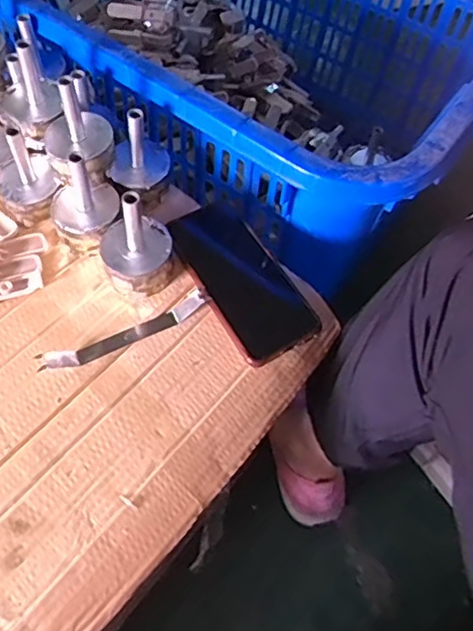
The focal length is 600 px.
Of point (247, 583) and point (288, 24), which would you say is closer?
point (247, 583)

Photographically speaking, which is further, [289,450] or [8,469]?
[289,450]

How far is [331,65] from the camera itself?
1.085 metres

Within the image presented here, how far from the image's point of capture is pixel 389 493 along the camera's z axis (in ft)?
2.523

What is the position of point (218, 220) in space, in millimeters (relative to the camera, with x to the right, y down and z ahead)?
(-20, -109, 676)

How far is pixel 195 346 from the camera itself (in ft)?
1.730

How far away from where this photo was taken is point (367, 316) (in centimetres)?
53.0

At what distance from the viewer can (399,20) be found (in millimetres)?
943

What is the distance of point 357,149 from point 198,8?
1.265 feet

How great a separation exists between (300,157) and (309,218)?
0.111 meters

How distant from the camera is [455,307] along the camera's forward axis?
0.391m

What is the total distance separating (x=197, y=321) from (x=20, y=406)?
0.159 meters

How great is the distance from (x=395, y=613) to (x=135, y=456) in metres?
0.417

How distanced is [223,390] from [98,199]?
0.670 feet

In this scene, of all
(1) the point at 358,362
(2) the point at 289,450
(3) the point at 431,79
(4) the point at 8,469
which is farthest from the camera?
(3) the point at 431,79

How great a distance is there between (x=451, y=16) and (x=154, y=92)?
1.979 feet

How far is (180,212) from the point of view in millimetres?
595

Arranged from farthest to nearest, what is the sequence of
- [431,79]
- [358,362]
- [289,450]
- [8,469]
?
[431,79]
[289,450]
[358,362]
[8,469]

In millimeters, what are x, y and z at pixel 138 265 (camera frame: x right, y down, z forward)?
(-85, -44, 516)

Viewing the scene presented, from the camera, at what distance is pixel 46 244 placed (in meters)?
0.561

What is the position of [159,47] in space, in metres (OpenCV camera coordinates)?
(-0.124, -0.430, 0.902)

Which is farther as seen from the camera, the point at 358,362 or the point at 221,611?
the point at 221,611

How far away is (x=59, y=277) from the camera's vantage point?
1.817ft
